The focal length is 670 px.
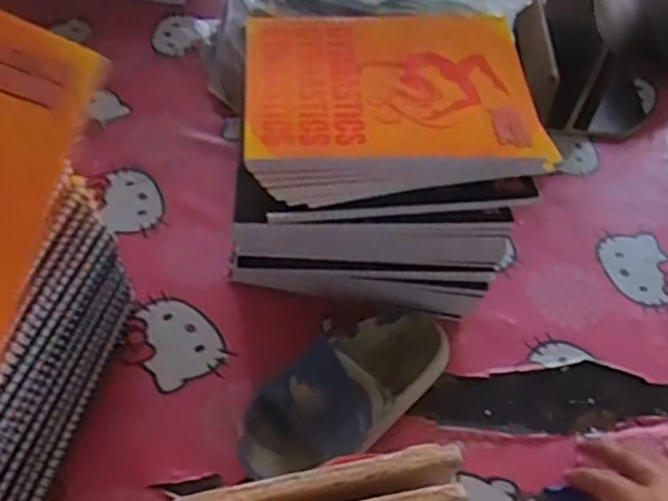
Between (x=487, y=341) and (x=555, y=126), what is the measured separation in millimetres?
282

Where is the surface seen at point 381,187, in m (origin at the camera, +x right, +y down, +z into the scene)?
(0.032, -0.043, 0.454)

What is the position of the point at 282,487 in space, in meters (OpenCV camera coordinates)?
(-0.027, 0.126, 0.356)

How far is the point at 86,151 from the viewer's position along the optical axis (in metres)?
0.650

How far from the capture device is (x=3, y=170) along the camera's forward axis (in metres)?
0.280

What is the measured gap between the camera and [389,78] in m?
0.479

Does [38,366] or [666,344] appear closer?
[38,366]

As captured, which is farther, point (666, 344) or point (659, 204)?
point (659, 204)

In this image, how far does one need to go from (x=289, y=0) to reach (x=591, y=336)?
0.378 metres

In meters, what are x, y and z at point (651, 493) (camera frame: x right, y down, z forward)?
(0.187, 0.143, 0.390)

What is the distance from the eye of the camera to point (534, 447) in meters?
0.489

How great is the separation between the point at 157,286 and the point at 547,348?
326 mm

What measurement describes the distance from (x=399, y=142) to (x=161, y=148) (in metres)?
0.310

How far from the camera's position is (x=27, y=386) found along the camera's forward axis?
1.297ft

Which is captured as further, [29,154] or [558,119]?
[558,119]

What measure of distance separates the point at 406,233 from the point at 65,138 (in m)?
0.257

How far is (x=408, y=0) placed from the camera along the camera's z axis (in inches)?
22.37

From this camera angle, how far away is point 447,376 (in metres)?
0.516

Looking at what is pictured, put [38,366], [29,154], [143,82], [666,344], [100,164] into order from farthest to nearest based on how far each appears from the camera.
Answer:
[143,82], [100,164], [666,344], [38,366], [29,154]

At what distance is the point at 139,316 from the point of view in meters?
0.544

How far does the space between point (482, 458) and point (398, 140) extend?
0.779 feet

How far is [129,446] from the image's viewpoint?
1.565ft

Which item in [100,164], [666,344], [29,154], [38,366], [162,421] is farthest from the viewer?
[100,164]
